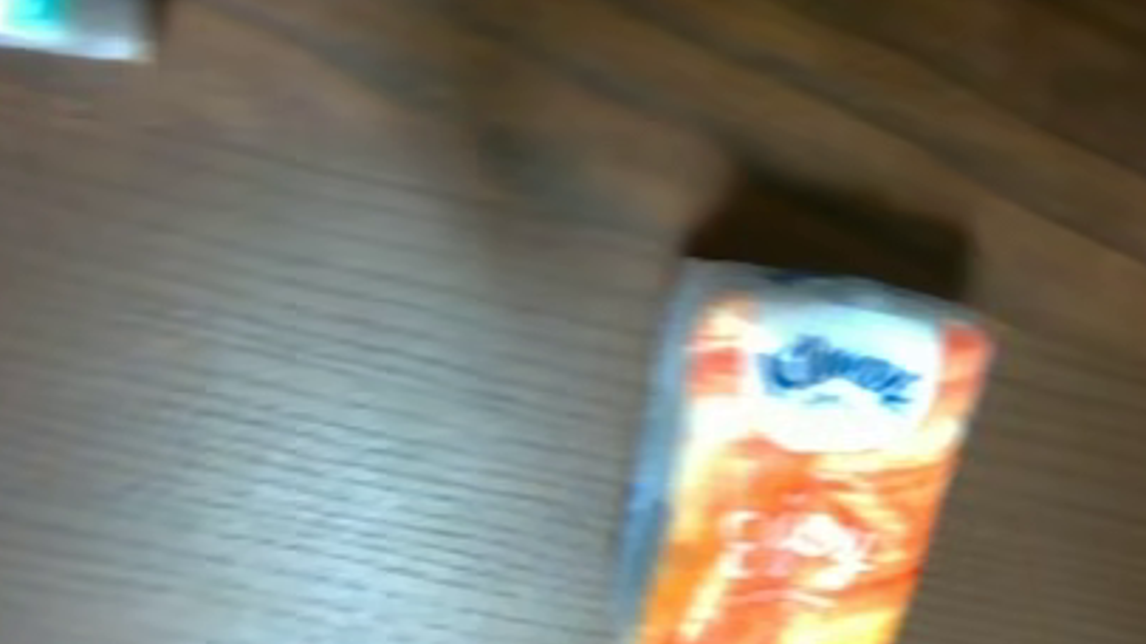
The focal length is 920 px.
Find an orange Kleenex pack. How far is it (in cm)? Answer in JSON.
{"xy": [817, 382], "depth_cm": 15.1}
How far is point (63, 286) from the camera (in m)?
0.16
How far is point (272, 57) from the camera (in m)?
0.15
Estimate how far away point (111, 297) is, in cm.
16.1
